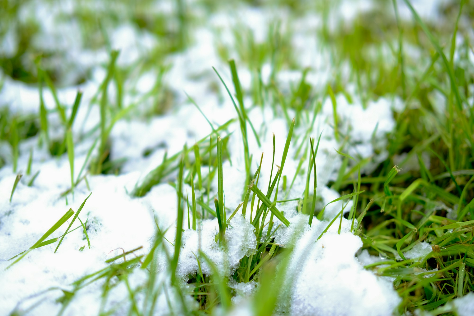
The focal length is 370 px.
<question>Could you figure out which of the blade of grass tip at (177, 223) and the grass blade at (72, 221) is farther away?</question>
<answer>The grass blade.</answer>
